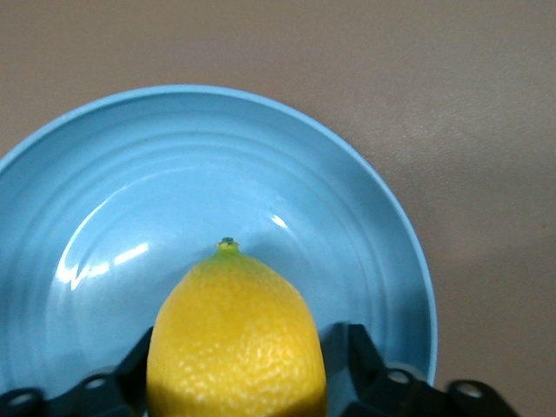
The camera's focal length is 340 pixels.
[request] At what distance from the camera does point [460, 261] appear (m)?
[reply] about 0.155 metres
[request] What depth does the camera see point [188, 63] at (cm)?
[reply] about 15.3 centimetres
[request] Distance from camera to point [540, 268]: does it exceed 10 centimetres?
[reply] yes
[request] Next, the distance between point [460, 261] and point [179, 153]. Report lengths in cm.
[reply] about 13.6 centimetres
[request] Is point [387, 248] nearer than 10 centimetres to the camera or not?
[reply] no
